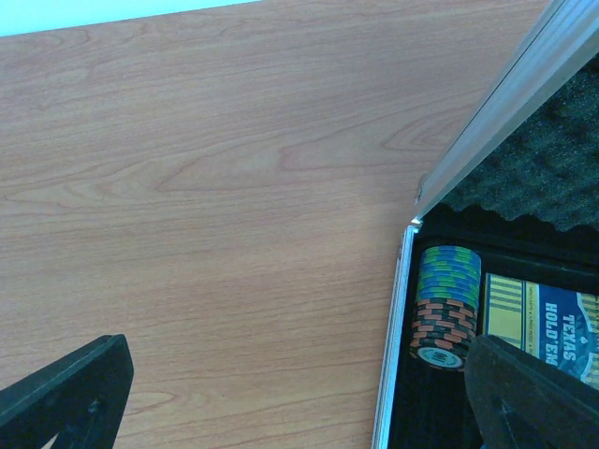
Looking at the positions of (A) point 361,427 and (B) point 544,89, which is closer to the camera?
(B) point 544,89

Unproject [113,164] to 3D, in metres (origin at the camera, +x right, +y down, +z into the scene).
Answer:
(-0.163, -0.056, 0.326)

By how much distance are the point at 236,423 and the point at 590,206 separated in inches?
10.18

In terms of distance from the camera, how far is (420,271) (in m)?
0.248

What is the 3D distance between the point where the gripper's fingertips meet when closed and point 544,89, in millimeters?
101

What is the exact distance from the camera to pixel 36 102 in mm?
356

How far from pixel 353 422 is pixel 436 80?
0.301m

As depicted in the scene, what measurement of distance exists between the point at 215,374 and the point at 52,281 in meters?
0.153

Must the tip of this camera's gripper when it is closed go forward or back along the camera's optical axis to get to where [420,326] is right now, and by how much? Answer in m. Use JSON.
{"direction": "forward", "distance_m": 0.134}

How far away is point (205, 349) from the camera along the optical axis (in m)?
0.265

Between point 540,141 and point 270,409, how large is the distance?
22.2 cm

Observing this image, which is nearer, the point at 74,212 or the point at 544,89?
the point at 544,89

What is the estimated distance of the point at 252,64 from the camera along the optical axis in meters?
0.360

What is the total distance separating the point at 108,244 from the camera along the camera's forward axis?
0.979 feet

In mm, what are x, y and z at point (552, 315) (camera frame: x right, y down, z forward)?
(168, 58, 237)

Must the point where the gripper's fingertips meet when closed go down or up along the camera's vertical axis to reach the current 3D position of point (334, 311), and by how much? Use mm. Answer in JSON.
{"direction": "down", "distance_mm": 29}

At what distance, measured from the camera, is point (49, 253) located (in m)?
0.298

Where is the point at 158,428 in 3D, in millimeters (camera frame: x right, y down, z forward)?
(-94, 138, 248)

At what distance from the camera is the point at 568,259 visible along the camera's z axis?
0.241 metres

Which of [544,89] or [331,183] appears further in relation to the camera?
[331,183]

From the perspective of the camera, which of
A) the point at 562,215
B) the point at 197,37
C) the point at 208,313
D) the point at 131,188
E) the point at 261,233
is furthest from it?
the point at 197,37

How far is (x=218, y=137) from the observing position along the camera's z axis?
1.084 feet

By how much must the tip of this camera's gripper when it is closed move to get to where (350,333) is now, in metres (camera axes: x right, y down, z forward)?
(0.039, 0.043, 0.169)

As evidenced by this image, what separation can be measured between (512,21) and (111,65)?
16.02 inches

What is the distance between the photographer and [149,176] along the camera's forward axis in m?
0.320

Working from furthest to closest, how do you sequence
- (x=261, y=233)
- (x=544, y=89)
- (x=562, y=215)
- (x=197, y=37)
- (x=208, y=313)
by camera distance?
(x=197, y=37) → (x=261, y=233) → (x=208, y=313) → (x=562, y=215) → (x=544, y=89)

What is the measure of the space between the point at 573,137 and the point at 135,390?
29.4cm
